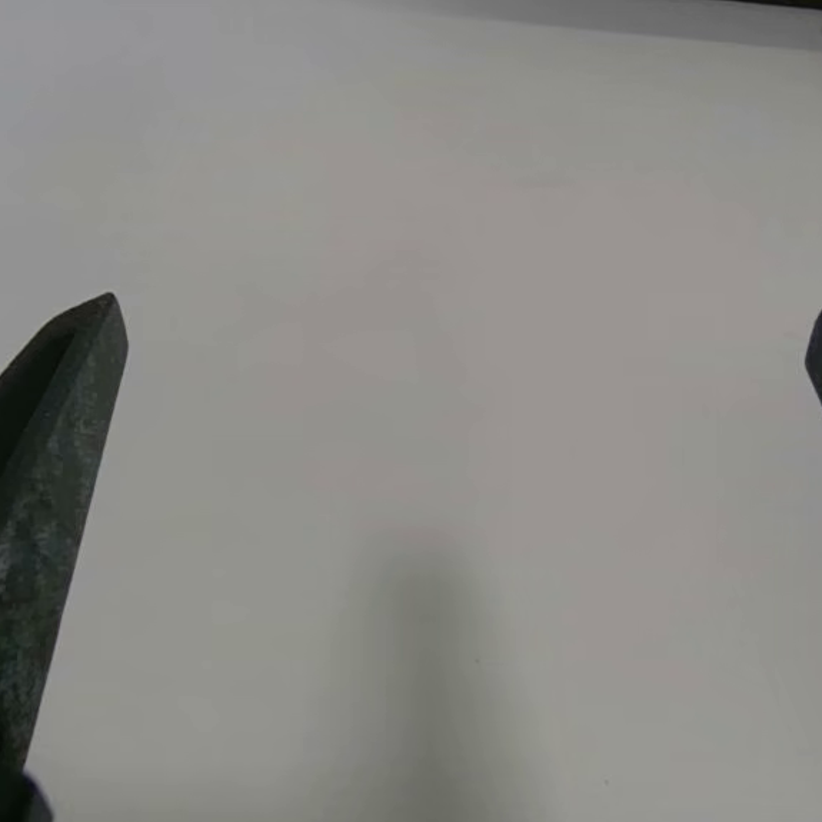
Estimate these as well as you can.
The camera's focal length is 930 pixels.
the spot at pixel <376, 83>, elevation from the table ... 0.0 cm
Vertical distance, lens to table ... 17.5 cm
